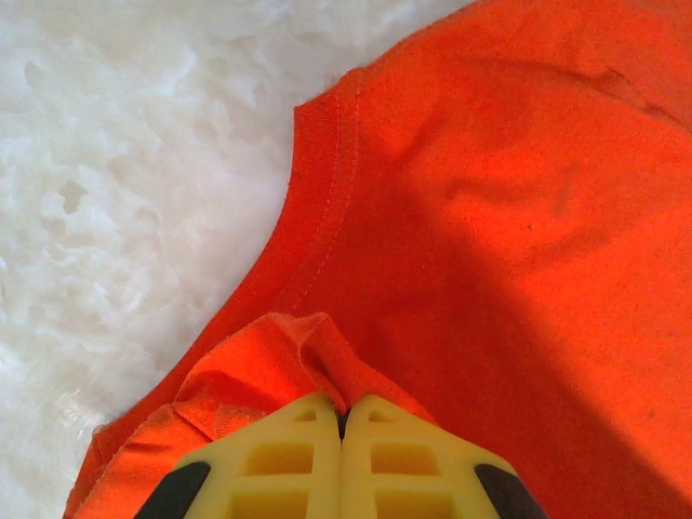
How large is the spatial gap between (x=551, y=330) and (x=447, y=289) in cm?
5.4

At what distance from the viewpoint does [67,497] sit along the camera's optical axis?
0.191m

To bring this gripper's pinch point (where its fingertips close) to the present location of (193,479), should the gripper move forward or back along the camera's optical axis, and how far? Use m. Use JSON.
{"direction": "back", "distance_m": 0.034}

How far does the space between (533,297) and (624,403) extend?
0.070 meters

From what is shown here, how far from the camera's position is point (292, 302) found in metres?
0.191

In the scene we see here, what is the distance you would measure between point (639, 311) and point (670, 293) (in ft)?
0.058

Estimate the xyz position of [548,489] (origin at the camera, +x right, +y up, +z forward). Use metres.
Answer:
(0.102, -0.110, 0.205)

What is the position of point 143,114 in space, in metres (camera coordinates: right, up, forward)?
(-0.086, 0.066, 0.186)

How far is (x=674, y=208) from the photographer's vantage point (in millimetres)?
200

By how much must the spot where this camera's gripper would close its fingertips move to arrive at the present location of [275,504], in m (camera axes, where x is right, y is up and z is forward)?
(-0.010, 0.000, -0.034)

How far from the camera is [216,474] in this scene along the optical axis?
61 mm

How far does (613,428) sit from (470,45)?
193 millimetres

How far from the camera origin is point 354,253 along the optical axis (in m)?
0.194

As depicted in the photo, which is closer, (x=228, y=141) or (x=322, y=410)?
(x=322, y=410)

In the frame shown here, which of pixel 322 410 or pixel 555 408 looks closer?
pixel 322 410

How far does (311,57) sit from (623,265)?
0.175m

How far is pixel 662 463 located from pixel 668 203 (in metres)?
0.126

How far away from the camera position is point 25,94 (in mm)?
183

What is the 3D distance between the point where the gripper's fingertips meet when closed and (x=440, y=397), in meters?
0.120

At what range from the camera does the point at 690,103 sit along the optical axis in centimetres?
19.7

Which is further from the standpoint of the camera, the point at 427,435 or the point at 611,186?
the point at 611,186

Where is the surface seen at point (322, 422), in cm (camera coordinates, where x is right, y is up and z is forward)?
(-0.3, -2.9, 7.8)

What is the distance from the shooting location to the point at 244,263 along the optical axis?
0.627 ft

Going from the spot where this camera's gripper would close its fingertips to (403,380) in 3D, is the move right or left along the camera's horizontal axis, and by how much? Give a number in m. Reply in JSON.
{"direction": "right", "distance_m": 0.030}

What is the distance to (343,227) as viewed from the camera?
0.193 m
